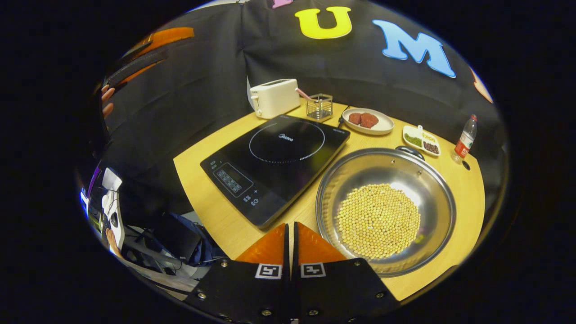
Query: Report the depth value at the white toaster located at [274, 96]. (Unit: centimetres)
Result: approximately 51.2 centimetres
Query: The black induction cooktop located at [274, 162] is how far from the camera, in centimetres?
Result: approximately 30.2 centimetres
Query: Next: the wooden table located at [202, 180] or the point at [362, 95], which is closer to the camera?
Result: the wooden table located at [202, 180]
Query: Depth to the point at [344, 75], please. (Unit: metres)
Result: approximately 0.540 metres
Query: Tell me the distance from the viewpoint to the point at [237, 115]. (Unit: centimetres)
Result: approximately 107.2 centimetres
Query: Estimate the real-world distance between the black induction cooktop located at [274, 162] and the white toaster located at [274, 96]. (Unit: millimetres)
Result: approximately 368 millimetres
